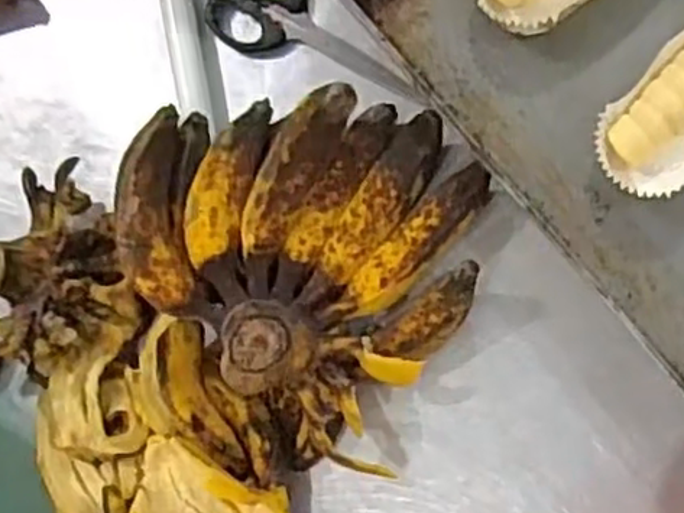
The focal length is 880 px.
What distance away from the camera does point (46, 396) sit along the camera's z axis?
0.577 m

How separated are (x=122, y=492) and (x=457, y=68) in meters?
0.336

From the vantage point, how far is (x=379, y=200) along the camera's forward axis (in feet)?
1.711

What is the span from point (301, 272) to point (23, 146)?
23.0 centimetres

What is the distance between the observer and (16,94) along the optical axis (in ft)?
2.082

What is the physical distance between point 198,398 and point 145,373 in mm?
42

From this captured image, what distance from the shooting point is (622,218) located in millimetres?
512

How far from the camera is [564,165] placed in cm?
52.0

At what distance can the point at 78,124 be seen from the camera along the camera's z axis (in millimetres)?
620

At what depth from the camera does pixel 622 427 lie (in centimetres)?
50.0

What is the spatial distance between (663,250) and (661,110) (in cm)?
8.0

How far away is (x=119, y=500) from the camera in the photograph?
56.0 centimetres

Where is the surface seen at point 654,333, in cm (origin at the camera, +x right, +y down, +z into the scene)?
(18.3, 4.5, 49.7)

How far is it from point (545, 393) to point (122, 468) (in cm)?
27.0

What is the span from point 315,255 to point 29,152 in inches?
9.00

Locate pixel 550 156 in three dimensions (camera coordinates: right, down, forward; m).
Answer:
(0.125, -0.058, 0.523)

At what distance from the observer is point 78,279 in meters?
0.558

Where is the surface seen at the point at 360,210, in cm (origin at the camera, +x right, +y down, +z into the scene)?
(1.2, -2.5, 52.2)
